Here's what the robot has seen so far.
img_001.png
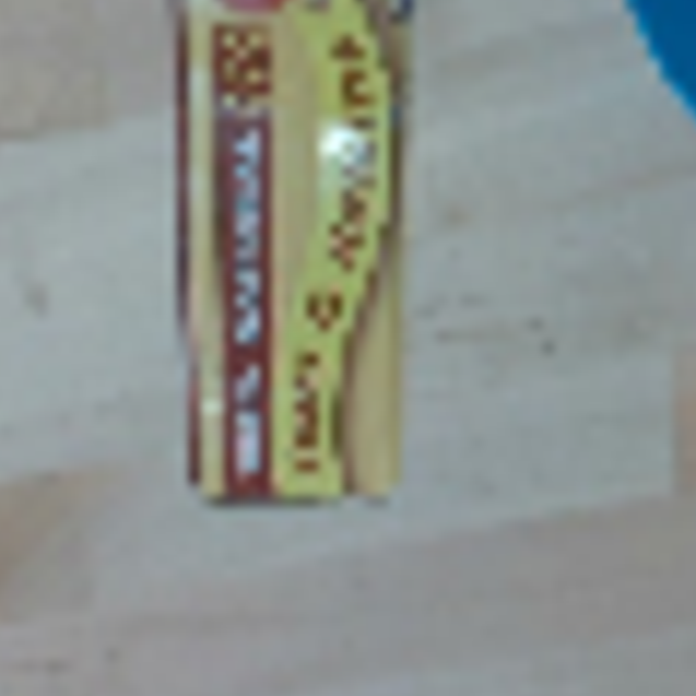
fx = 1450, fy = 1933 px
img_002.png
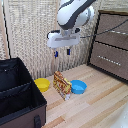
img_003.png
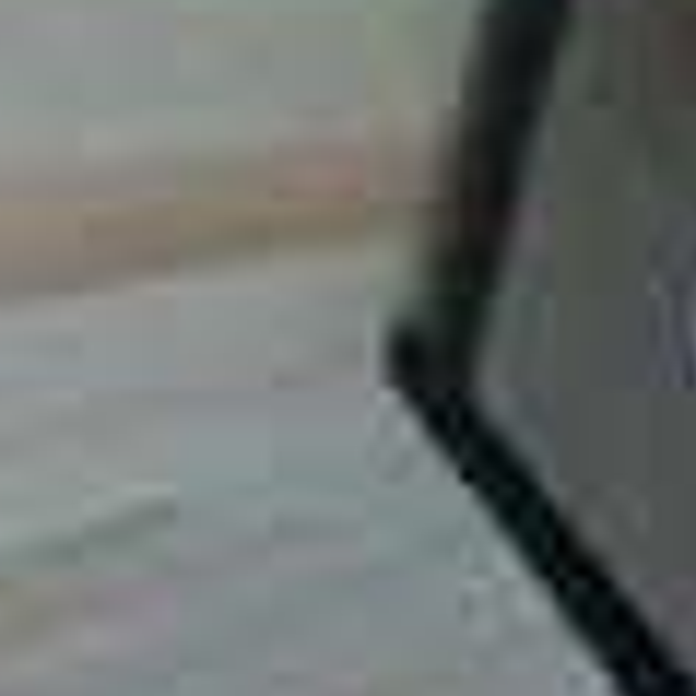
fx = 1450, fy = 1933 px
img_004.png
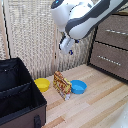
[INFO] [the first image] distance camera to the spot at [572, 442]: 16 inches
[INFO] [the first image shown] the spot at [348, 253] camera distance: 9 inches
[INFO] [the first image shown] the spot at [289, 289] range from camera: 9 inches
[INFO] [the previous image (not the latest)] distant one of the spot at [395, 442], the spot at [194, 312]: the spot at [395, 442]
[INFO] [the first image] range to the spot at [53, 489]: 16 inches
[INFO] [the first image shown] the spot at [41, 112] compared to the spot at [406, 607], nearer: the spot at [41, 112]
